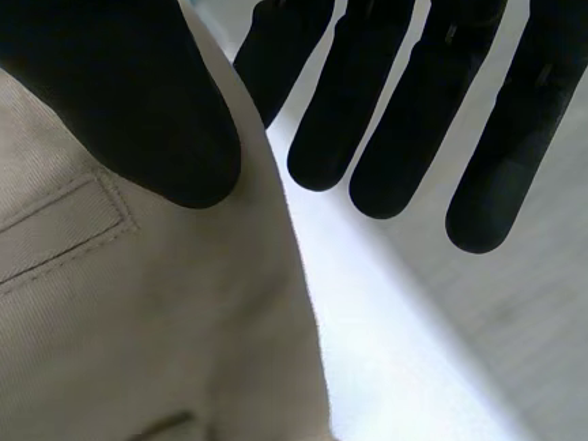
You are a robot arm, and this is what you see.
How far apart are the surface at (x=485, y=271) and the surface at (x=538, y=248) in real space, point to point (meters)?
0.060
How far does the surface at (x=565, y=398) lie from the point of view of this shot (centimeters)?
53.5
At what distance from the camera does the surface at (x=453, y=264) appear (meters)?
0.589
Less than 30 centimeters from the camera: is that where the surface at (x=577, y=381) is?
nope
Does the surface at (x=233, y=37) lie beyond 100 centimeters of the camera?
nope
